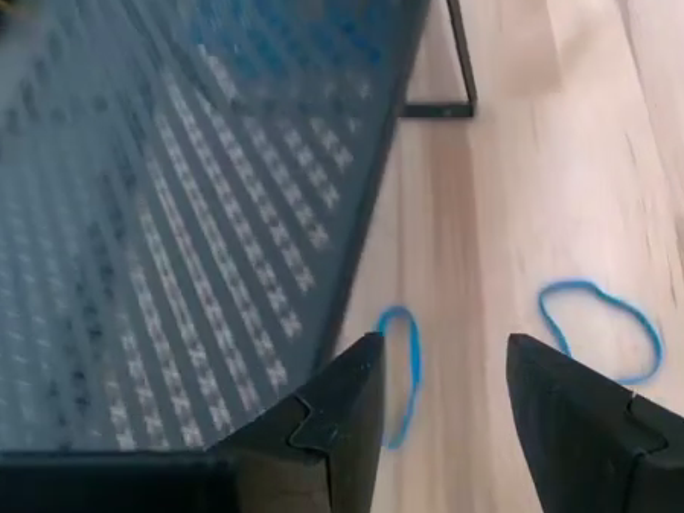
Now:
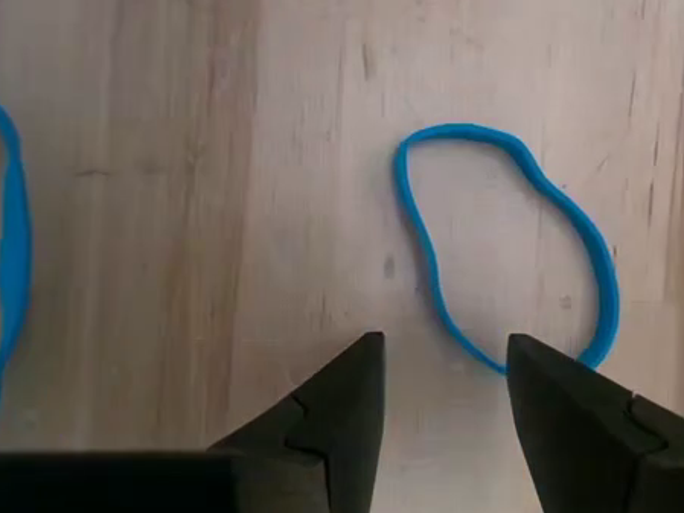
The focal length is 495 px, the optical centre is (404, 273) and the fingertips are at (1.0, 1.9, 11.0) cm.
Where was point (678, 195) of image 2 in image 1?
out of view
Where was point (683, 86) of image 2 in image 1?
[677, 235]
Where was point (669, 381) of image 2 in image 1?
out of view
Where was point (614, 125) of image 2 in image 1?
[643, 264]
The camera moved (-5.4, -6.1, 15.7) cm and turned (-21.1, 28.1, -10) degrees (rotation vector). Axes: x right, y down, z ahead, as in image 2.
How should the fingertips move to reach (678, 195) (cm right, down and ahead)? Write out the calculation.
In image 1: out of view, so can't triangulate
Depth ≈ 13.1 cm
Right of the camera = (x - centre x) · depth / focal length = (678 - 404) · 13.1 / 495 = 7.3 cm
Down from the camera = (y - centre y) · depth / focal length = (195 - 273) · 13.1 / 495 = -2.1 cm
Offset = (right, down, depth) - fingertips = (7.3, -2.1, 13.1) - (1.0, 1.9, 11.0) = (6.3, -4.0, 2.1) cm
Between the fingers? no
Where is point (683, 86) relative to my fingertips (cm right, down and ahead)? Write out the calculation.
In image 1: (677, 235)
Lens distortion: small
Corrected for the turn = (677, 235) rotated by (21.1, -28.1, 10) degrees = (437, 80)
Disparity in x = 437 - 683 = -246 px
Pixels from centre = 437 - 404 = 33 px
Depth = (focal length · move right - pixels from centre · move ahead) / disparity = (495 · (-5.4) - 33 · 15.7) / (-246) = (-2673 - 518.1) / (-246) = -3191.1 / (-246) = 13.0 cm
Right of the camera = (x - centre x) · depth / focal length = (683 - 404) · 13.0 / 495 = 7.3 cm
Down from the camera = (y - centre y) · depth / focal length = (86 - 273) · 13.0 / 495 = -4.9 cm
Offset = (right, down, depth) - fingertips = (7.3, -4.9, 13.0) - (1.0, 1.9, 11.0) = (6.3, -6.8, 2.0) cm
Between the fingers? no
